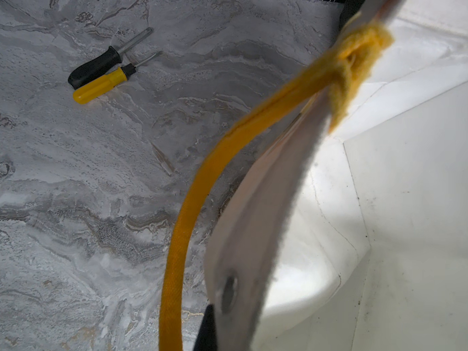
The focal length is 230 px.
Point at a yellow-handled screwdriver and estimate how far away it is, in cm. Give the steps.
Position in the image: (102, 84)
Opposite edges: (74, 99), (155, 57)
Size in pixels = sqrt((155 - 74)**2 + (99 - 57)**2) = 91 px
Physical size ~ 12.8 cm
Depth = focal length * physical size / size in pixels = 230 * 12.8 / 91 = 32.4 cm
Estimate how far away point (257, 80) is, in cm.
35.9
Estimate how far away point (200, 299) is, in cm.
28.6
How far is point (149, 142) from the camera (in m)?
0.316
